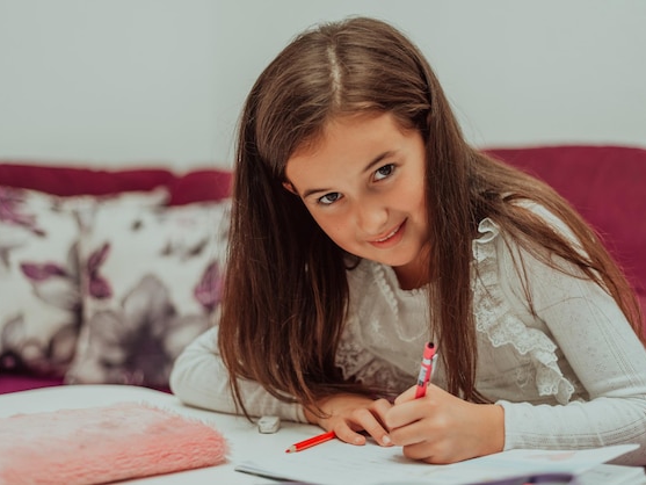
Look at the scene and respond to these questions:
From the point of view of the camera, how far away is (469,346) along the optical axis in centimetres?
108

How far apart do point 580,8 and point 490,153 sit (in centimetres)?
32

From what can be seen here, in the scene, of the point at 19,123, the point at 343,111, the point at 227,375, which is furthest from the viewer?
the point at 19,123

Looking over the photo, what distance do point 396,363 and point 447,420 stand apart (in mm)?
362

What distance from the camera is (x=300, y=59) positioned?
1087 mm

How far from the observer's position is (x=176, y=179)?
2.09 meters

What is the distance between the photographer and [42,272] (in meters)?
1.84

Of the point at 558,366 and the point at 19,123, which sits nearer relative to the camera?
the point at 558,366

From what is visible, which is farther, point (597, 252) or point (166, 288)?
point (166, 288)

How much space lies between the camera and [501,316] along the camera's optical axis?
1.12 m

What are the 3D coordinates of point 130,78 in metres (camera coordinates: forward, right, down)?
(2.37, -0.51, -0.43)

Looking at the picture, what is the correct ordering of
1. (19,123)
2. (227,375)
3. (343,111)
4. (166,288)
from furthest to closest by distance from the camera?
(19,123)
(166,288)
(227,375)
(343,111)

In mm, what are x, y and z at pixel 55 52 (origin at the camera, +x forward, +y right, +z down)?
(2268, -677, -479)

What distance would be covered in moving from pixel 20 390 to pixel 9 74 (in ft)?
2.91

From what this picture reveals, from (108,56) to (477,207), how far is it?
4.87ft

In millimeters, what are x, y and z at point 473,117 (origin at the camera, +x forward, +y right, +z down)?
(1896, 321, -265)

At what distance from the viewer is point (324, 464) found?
950mm

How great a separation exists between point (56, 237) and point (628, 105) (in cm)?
117

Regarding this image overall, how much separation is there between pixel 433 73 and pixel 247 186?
291 millimetres

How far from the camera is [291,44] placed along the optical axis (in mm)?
1130

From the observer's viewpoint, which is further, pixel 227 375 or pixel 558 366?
pixel 227 375

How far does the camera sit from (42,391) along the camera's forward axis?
1.49 metres

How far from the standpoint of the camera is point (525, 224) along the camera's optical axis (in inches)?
42.4
